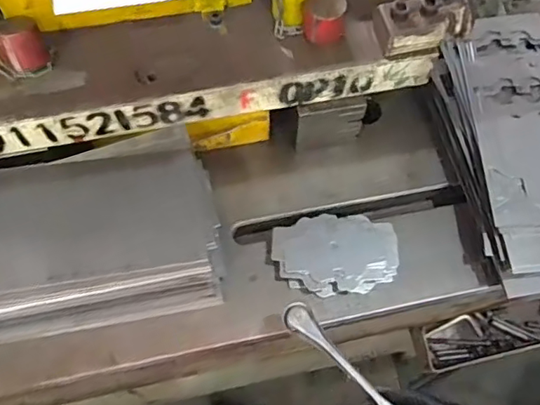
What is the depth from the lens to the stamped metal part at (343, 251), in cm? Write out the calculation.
Edges: (270, 259), (398, 245)
True size across the line of sight ≈ 13.6 cm
Size in the image = sqrt((398 - 270)^2 + (259 - 245)^2) = 129 px
Focal length ≈ 530 px
Distance = focal length * true size / size in the image = 530 * 13.6 / 129 = 55.9 cm
